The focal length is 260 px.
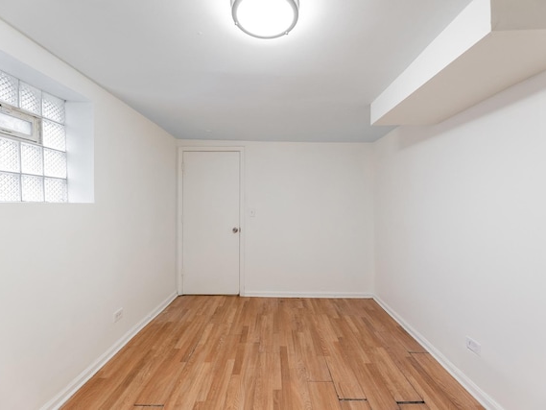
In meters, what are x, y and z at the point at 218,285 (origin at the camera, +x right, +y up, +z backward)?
(-0.79, -1.17, -3.84)

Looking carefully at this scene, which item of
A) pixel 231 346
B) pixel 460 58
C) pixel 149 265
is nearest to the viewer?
pixel 460 58

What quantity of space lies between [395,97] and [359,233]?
2.27 metres

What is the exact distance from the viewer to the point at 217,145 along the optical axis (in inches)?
150

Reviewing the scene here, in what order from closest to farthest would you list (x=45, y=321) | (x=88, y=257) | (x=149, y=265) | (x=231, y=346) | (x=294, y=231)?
(x=45, y=321)
(x=88, y=257)
(x=231, y=346)
(x=149, y=265)
(x=294, y=231)

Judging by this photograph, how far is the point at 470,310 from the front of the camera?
182 centimetres

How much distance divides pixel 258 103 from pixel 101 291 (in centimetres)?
205

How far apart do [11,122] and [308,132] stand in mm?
2623

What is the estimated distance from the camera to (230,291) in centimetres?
383

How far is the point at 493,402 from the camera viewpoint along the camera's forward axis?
160cm

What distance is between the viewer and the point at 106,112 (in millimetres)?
2214

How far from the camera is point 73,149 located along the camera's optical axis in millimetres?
2058

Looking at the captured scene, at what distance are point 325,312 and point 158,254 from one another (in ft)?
7.07

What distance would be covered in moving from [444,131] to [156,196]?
9.92 feet

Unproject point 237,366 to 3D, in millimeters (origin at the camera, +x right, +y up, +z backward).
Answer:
(-283, -1297, -2118)

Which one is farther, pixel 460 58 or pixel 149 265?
pixel 149 265

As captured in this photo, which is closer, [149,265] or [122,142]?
[122,142]

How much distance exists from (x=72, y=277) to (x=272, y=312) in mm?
2097

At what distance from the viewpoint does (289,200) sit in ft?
12.5

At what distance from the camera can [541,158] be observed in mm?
1337

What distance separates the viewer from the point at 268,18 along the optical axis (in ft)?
3.92

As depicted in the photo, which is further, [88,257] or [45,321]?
[88,257]

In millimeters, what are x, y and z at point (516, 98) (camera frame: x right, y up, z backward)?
(1413, 617, -1471)
